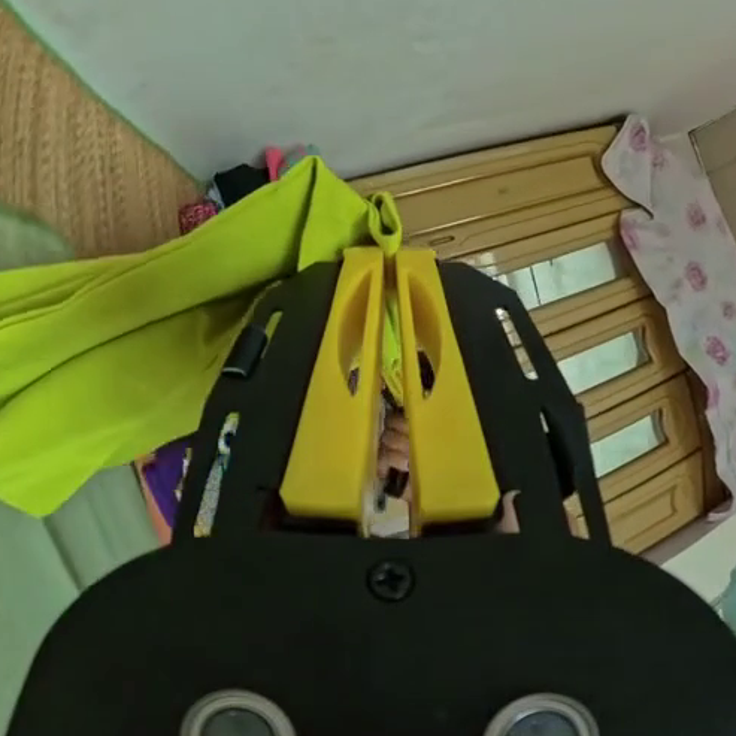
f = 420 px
**Question:** What's the front-to-back distance from point (239,184) to point (636,545), relative to the camera? Give it in m.
**Answer:** 0.72 metres

**Question:** please estimate depth for point (105,497)
Give it in m.
**Answer:** 0.48 metres

**Question:** If you measured straight from point (636,545) to point (630,178) with a ruler, what would you get? Give it in m.
**Answer:** 1.69 metres

**Question:** Where along the depth axis is point (581,175), counting from the camera? Give it in m.
**Answer:** 1.53 metres

**Question:** Check whether the distance from the camera to point (442,238) is below 2 metres. Reply YES or NO.
**Answer:** YES

**Question:** What's the 3D distance point (239,184) to point (105,497)? Give it in m.
**Answer:** 0.79 metres

**Question:** For this image, determine the depth of point (630,178). Give it in m.
**Answer:** 1.49 metres

